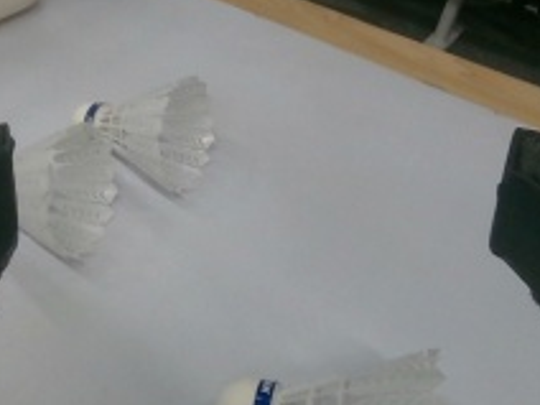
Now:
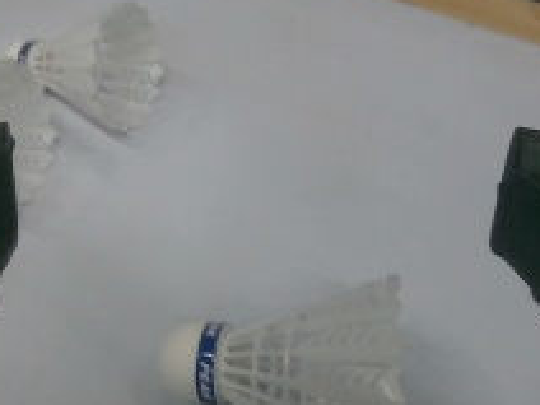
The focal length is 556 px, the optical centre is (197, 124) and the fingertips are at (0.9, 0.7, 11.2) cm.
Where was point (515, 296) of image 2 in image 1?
out of view
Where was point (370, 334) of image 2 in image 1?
[417, 402]
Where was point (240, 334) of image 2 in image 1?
[291, 394]
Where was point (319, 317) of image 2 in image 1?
[367, 383]
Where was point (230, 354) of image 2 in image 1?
out of view
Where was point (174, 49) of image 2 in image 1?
[223, 118]
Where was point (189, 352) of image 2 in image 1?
out of view
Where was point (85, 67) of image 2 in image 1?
[151, 134]
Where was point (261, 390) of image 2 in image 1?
out of view
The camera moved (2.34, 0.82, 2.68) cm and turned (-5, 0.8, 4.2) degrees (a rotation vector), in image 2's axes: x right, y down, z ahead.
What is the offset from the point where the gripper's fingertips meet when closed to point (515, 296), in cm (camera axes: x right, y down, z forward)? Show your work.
Same point in image 1: out of view, so can't triangulate
Depth by eye ≈ 22.3 cm
Right of the camera ≈ 12.9 cm
Down from the camera ≈ 7.0 cm
Offset = (right, down, depth) - fingertips = (12.9, 7.0, 22.3) - (0.9, 0.7, 11.2) = (12.0, 6.3, 11.1) cm
If I closed now, would that point be between the fingertips? no
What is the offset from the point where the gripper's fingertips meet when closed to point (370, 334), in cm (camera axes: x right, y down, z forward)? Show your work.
Same point in image 1: (417, 402)
Lens distortion: small
Corrected for the turn = (417, 402) rotated by (5, -0.8, -4.2) degrees = (417, 327)
Shift in x = 417 - 370 = 47 px
Pixels from centre = 417 - 197 = 220 px
Depth = (focal length · move right - pixels from centre · move ahead) / shift = (556 · 2.34 - 220 · 2.68) / 47 = (1301.04 - 589.6) / 47 = 711.44 / 47 = 15.1 cm
Right of the camera = (x - centre x) · depth / focal length = (370 - 197) · 15.1 / 556 = 4.7 cm
Down from the camera = (y - centre y) · depth / focal length = (334 - 124) · 15.1 / 556 = 5.7 cm
Offset = (right, down, depth) - fingertips = (4.7, 5.7, 15.1) - (0.9, 0.7, 11.2) = (3.8, 5.0, 3.9) cm
If I closed now, would that point be between the fingertips? no
